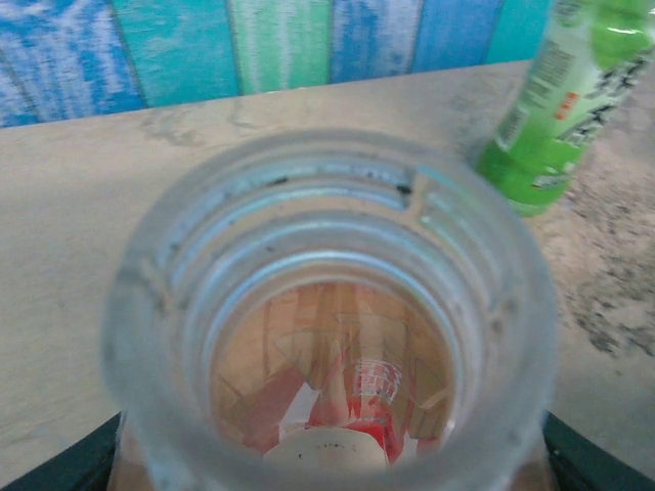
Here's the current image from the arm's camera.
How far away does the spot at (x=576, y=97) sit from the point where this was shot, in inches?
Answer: 9.1 inches.
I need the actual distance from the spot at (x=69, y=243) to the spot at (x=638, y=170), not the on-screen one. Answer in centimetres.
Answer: 47.4 centimetres.
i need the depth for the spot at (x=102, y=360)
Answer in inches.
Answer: 9.1 inches.
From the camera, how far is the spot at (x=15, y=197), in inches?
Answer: 11.9 inches.
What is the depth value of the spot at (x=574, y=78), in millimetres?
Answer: 224 millimetres.
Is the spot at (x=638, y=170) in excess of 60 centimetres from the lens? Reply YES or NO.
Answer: NO.
